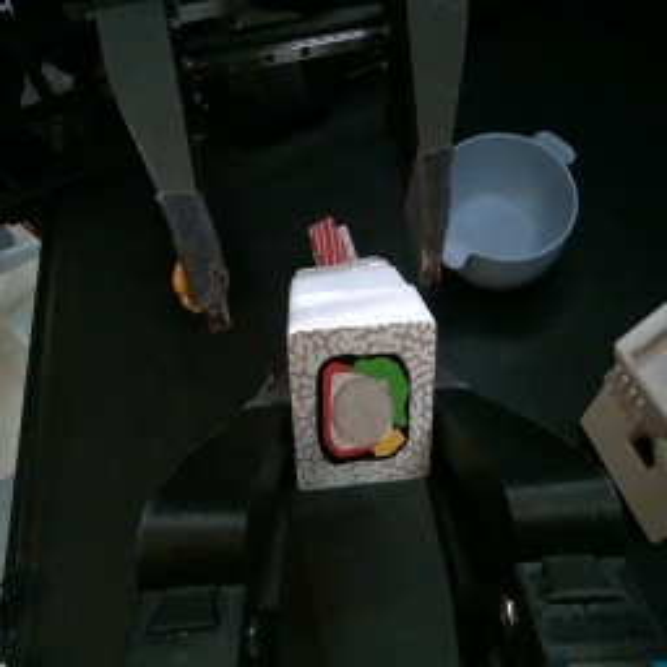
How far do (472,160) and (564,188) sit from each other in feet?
0.28

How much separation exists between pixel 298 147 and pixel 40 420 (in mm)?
353

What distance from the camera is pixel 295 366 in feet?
0.32

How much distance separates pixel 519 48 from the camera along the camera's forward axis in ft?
1.83

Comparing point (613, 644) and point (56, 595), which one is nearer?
point (613, 644)

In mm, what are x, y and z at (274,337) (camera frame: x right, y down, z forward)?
(-56, 4, 377)

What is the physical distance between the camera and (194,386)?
364 millimetres

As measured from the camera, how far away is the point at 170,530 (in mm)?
71

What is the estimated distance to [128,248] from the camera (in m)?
0.46

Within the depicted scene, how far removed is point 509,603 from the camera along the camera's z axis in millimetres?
75

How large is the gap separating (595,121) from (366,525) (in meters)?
0.44

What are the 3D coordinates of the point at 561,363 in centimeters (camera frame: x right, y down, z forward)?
(18.4, 2.0, 33.2)

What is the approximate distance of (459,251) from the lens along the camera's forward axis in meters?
0.34

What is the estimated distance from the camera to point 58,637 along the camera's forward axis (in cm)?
28.0

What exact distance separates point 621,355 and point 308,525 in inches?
8.60

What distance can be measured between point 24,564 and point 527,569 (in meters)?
0.37

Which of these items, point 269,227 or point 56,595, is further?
point 269,227

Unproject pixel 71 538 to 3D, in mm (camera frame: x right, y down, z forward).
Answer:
(-203, 119, 312)

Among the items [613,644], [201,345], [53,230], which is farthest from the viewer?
[53,230]

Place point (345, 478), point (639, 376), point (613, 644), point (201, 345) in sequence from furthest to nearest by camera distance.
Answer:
point (201, 345) > point (639, 376) > point (345, 478) > point (613, 644)

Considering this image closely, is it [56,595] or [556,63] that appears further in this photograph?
[556,63]

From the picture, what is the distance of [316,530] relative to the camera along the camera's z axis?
29.3 cm

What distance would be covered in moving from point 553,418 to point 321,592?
0.20m
